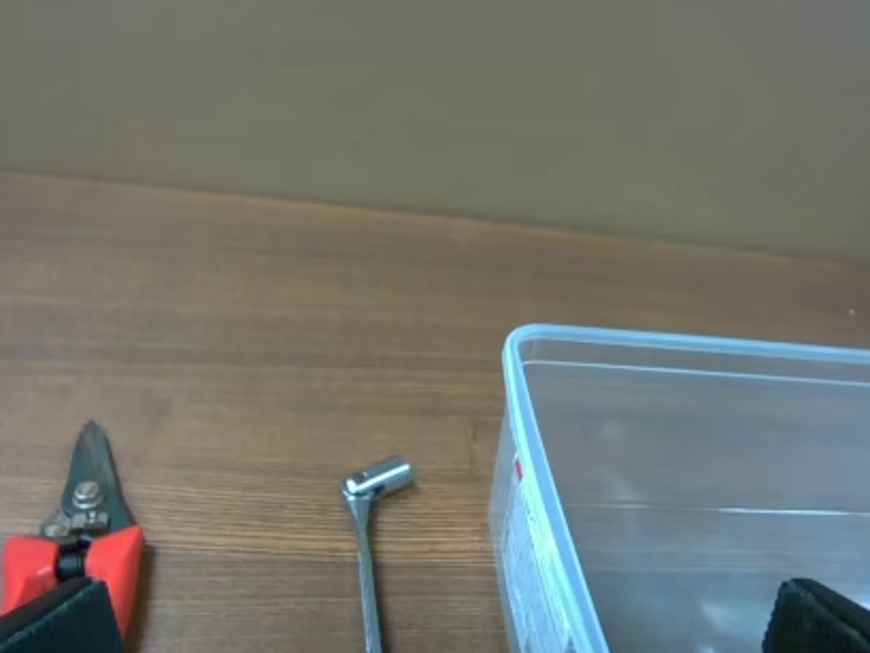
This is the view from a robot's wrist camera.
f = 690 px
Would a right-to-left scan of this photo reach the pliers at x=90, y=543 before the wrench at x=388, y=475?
no
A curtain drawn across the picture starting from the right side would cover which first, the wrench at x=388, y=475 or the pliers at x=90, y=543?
the wrench
